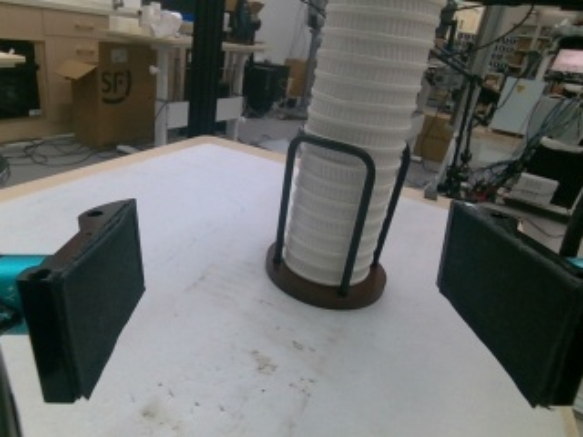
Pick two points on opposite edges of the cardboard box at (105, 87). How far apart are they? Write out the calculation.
Physical span ≈ 62.9 cm
Endpoints: (105, 42), (105, 148)
Apparent span = 148 − 42 = 106 px
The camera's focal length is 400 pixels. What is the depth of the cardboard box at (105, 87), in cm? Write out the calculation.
Depth = focal length × physical span ÷ apparent span = 400 × 62.9 ÷ 106 = 237.4 cm
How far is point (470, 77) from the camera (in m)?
1.526
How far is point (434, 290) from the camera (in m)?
0.358
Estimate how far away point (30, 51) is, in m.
2.401
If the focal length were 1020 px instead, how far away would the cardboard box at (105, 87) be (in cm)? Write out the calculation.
Depth = focal length × physical span ÷ apparent span = 1020 × 62.9 ÷ 106 = 605.3 cm
